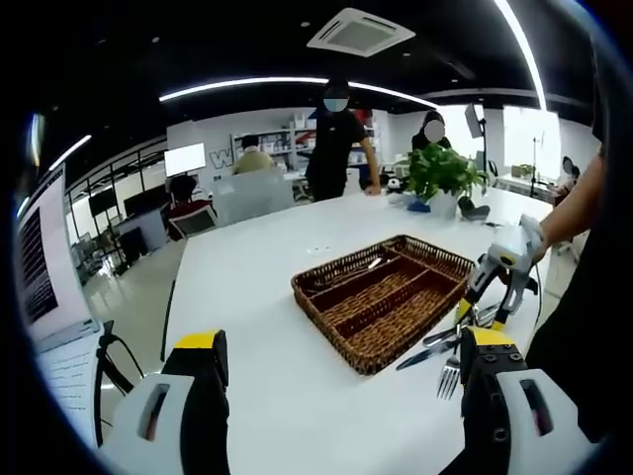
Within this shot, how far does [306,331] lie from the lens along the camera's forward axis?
1.154ft

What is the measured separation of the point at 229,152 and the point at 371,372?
17.976ft

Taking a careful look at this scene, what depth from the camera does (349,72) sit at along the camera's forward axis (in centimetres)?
341.9

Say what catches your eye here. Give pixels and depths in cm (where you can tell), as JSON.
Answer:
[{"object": "potted plant", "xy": [440, 178], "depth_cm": 74.8}, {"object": "open laptop", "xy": [49, 287]}, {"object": "brown wicker basket", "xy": [386, 297], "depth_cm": 35.5}, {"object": "white table", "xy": [267, 287], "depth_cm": 48.2}]

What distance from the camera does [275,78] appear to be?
2.953 metres

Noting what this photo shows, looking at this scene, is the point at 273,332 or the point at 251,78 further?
the point at 251,78

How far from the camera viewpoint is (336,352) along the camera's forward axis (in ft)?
0.991

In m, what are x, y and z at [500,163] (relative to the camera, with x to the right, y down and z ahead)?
(4.005, -1.937, 3.598)

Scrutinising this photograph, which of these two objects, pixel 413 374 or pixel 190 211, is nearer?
pixel 413 374

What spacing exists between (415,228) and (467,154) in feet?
16.769

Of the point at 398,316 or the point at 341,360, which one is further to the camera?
the point at 398,316

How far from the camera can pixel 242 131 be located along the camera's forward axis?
4.335 metres

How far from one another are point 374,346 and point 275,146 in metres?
5.488

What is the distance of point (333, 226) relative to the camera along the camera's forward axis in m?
0.838

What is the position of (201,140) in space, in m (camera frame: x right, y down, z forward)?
(-3.333, -2.574, 3.921)

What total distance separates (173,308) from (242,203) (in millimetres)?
827

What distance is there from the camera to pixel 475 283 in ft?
0.886

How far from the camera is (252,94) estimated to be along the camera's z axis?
149.22 inches
